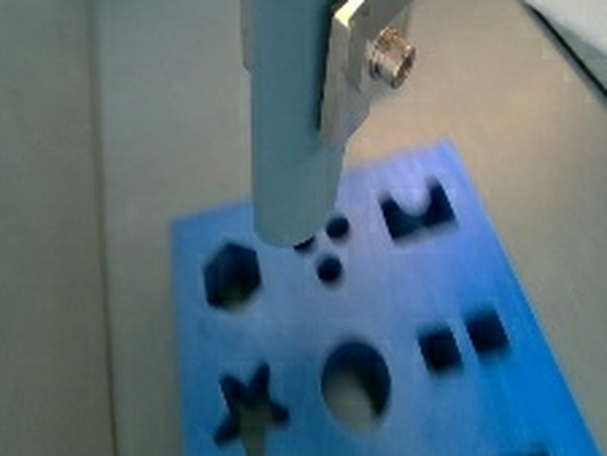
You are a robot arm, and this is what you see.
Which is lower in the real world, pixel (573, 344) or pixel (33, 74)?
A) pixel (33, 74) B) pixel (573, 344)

B)

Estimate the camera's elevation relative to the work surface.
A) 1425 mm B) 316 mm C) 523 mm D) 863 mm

B)

